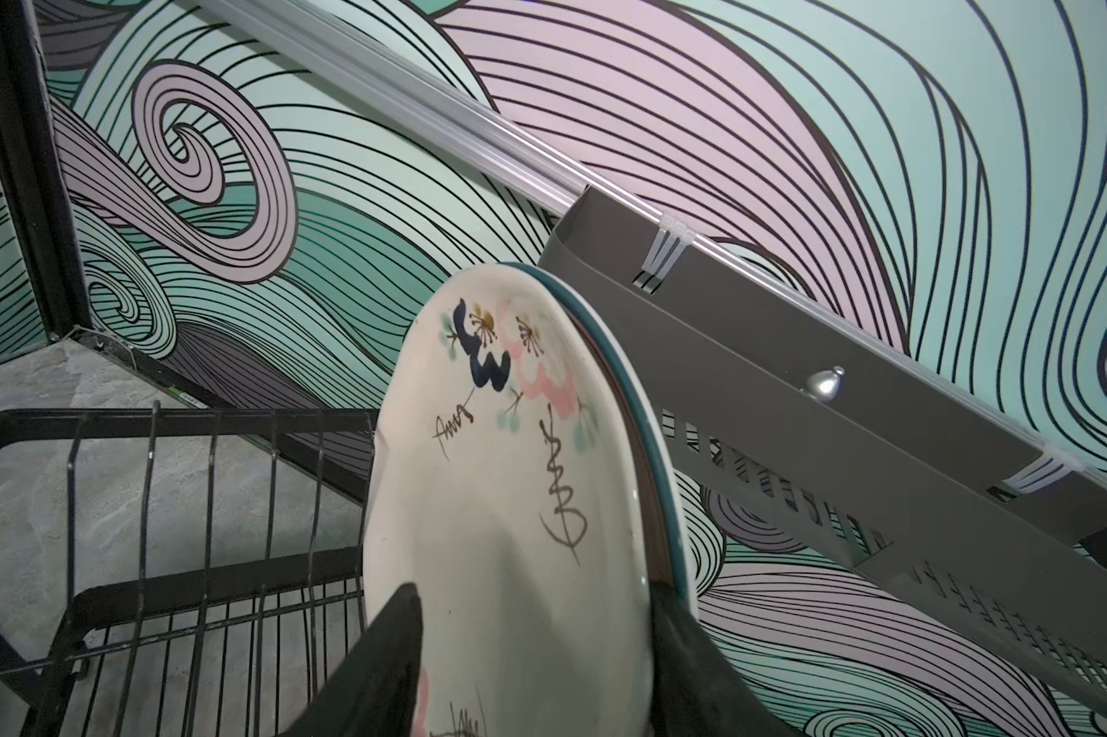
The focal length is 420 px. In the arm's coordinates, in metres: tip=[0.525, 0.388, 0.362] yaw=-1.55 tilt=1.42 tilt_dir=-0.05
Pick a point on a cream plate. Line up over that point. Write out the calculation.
Cream plate: pixel (502, 519)
Spot straight below the gripper: (428, 721)
Error right in the image ≈ 0.003 m
Error up in the image ≈ 0.036 m
Image right, in the arm's axes = (cos(yaw), sin(yaw)) = (cos(-1.55), sin(-1.55)) = (0.021, -1.000)
Image up, in the arm's axes = (-sin(yaw), cos(yaw)) = (1.000, 0.021)
Move = error right × image right + error up × image up = 0.003 × (0.021, -1.000) + 0.036 × (1.000, 0.021) = (0.036, -0.002) m
Target = tip + move = (0.525, 0.388) + (0.036, -0.002) = (0.561, 0.386) m
Length of the move = √(0.036² + (-0.002)²) = 0.036 m
Lined up to begin with (within 0.02 m)? 0.036 ≥ 0.02, so no
